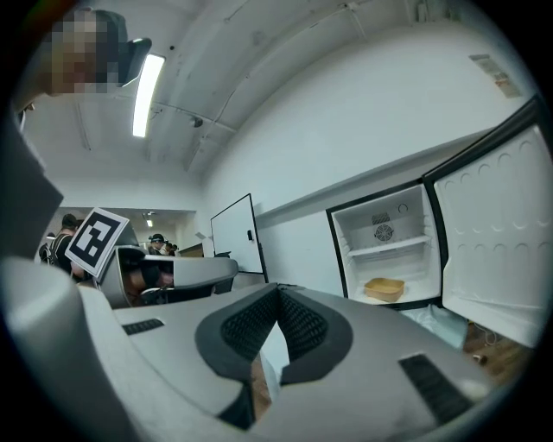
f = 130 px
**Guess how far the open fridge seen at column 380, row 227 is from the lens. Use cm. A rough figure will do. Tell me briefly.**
Close to 56 centimeters.

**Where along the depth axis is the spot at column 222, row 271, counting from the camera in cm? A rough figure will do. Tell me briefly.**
14 centimeters or so.

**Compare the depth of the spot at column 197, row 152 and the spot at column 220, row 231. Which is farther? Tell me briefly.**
The spot at column 197, row 152 is further away.

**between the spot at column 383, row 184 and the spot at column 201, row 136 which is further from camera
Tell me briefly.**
The spot at column 201, row 136 is farther.

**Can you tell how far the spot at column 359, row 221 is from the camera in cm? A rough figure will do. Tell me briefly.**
Its depth is about 64 centimeters.

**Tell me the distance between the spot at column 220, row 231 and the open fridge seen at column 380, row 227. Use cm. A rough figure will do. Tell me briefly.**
About 199 centimeters.

